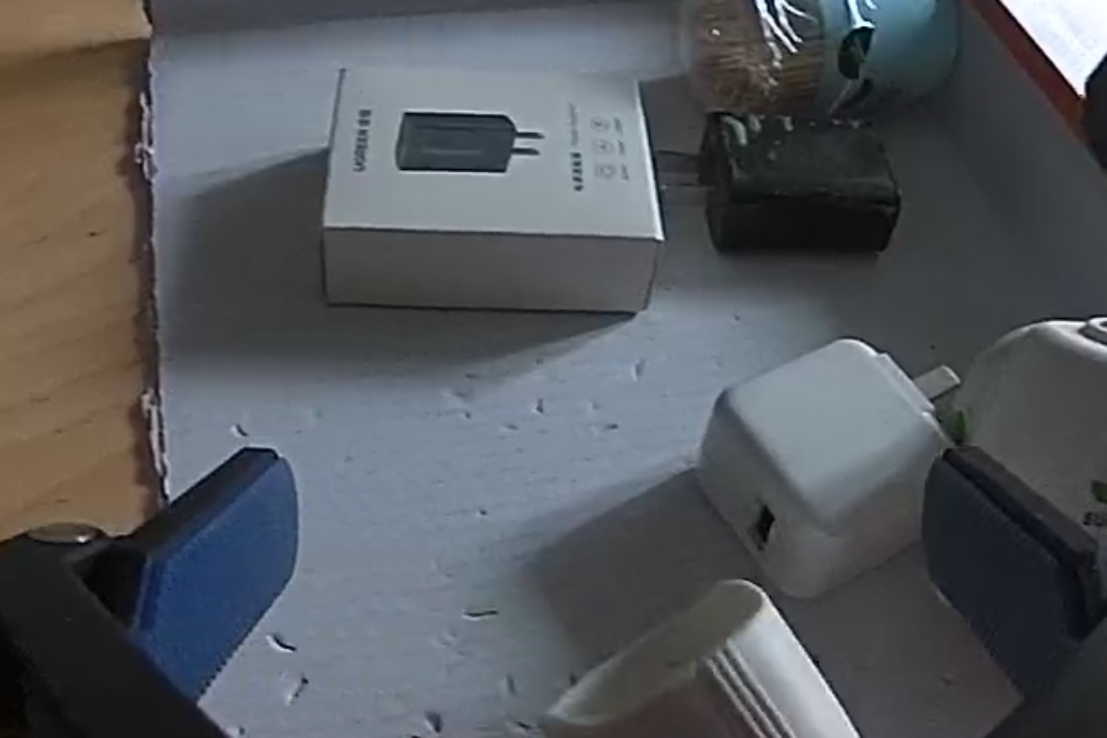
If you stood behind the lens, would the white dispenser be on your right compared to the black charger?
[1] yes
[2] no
[1] yes

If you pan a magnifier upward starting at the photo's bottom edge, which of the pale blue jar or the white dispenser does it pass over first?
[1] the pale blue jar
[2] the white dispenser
[2] the white dispenser

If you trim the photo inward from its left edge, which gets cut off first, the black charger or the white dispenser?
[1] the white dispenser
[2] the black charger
[2] the black charger

